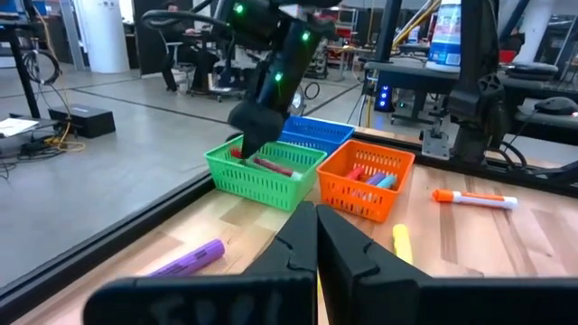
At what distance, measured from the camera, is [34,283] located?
24.5 centimetres

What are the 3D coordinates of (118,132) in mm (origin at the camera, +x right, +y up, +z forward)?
(-1686, 321, 2835)

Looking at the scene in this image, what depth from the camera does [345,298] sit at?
0.068 m

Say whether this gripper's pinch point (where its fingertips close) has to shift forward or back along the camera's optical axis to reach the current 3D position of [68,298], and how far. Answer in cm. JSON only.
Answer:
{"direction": "forward", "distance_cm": 14.3}

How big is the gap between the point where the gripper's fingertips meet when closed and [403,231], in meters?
0.274

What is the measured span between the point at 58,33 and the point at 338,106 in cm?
462.0

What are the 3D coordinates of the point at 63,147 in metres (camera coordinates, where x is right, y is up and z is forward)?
(-1.928, 0.148, 2.448)

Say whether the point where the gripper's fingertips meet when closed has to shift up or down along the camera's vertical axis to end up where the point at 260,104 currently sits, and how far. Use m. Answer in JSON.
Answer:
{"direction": "up", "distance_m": 0.100}

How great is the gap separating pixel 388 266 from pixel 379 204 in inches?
12.64

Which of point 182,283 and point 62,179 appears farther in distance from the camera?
point 62,179

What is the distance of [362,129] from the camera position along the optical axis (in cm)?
73.8

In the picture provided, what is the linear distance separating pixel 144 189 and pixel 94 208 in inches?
12.46

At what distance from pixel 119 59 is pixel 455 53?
5481 millimetres

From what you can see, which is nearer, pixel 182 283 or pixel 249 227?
pixel 182 283

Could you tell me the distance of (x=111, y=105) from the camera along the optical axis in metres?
3.574

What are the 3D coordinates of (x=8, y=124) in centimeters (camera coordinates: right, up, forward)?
(-234.8, 34.0, 240.4)

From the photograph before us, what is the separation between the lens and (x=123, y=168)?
7.198 feet

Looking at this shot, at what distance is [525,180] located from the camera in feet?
1.672

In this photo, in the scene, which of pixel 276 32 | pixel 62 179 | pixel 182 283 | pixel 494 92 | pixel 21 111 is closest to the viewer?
pixel 182 283

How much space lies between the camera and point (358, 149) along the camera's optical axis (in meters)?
0.502

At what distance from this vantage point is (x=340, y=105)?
4.038 m

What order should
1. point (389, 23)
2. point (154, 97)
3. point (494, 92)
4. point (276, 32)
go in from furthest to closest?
1. point (154, 97)
2. point (389, 23)
3. point (494, 92)
4. point (276, 32)

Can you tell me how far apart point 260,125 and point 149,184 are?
6.343 feet

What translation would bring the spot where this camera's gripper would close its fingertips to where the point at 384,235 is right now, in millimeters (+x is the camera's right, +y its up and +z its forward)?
(106, -69, 256)

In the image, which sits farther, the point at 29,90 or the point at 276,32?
the point at 29,90

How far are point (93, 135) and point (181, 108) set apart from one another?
1176mm

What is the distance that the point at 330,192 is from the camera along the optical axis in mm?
396
